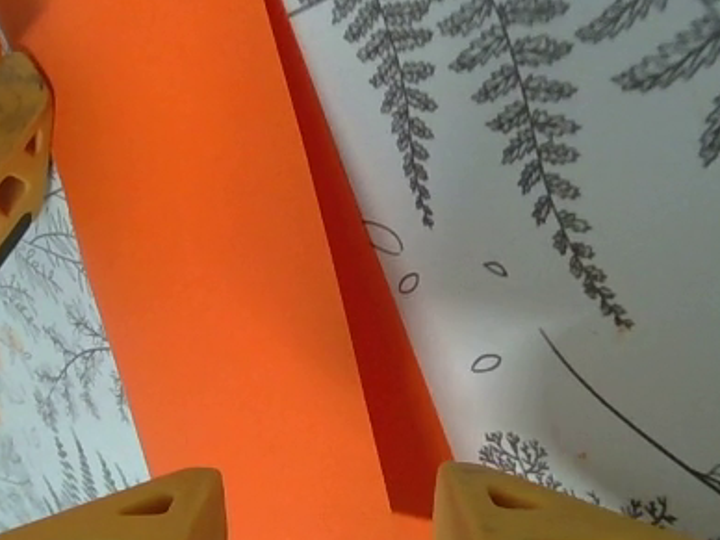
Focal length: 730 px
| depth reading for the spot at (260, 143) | 11.7 cm |
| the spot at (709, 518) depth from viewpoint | 8.6 cm |
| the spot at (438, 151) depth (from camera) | 9.3 cm |
